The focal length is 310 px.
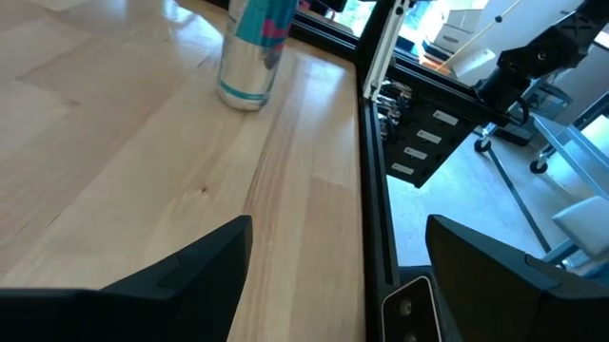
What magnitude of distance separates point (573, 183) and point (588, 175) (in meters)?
0.448

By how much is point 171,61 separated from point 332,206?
222 millimetres

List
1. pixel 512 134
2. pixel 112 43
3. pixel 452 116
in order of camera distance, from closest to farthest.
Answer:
1. pixel 112 43
2. pixel 452 116
3. pixel 512 134

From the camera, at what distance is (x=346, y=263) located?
21.9 cm

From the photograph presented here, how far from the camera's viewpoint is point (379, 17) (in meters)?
0.443

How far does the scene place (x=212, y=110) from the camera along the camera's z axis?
0.282 metres

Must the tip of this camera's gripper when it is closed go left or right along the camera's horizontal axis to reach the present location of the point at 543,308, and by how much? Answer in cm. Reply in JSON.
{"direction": "right", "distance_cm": 3.5}

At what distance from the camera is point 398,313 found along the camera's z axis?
0.568 feet

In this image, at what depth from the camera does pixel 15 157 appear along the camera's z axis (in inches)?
7.21

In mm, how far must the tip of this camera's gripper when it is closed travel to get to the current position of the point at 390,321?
101

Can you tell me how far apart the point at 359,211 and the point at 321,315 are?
0.327 feet

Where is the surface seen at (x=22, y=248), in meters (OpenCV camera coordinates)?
(-0.142, 0.037, 0.152)

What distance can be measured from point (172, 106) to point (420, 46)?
3.140 metres

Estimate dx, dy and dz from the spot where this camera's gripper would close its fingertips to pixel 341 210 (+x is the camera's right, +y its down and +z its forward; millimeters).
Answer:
(18, 11, 144)

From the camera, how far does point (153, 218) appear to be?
18.9cm

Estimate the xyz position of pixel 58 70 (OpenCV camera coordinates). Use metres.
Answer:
(-0.201, -0.084, 0.246)

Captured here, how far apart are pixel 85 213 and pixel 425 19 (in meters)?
3.265

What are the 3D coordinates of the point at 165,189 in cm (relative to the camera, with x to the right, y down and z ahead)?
(-9.5, 1.0, 20.6)

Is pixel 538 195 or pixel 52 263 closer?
pixel 52 263

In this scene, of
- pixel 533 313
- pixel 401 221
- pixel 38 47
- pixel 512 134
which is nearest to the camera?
pixel 533 313

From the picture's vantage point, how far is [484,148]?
8.158ft

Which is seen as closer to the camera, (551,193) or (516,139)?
(551,193)

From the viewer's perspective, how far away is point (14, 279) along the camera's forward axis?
5.61 inches

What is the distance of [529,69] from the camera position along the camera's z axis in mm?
476

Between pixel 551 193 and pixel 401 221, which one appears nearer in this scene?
pixel 401 221

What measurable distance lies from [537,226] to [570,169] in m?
0.925

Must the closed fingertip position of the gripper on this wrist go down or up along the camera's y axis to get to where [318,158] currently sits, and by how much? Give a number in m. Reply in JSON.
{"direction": "up", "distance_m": 0.034}
